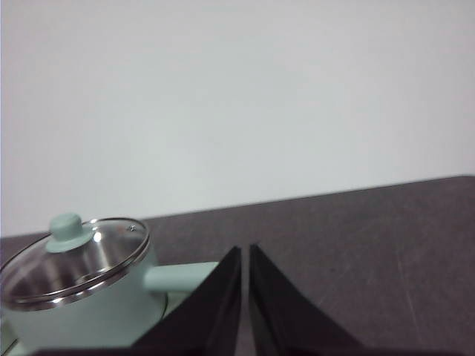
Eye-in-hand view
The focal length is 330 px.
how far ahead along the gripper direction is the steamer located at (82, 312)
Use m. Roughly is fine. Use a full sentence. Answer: In the gripper's forward direction, the gap from the tips to the steamer located at (82, 312) measures 0.14 metres.
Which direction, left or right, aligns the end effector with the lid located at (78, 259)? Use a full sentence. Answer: The side of the gripper that the lid located at (78, 259) is on is the left.
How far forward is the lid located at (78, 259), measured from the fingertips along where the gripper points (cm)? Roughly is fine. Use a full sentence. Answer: In the pointing direction, the distance still to close between the jaws and the lid located at (78, 259) is 18 centimetres.
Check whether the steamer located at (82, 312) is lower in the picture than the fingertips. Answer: Yes.
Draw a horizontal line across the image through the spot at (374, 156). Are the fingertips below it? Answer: Yes.
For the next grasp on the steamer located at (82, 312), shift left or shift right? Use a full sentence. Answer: The lateral correction needed for the steamer located at (82, 312) is to the left.
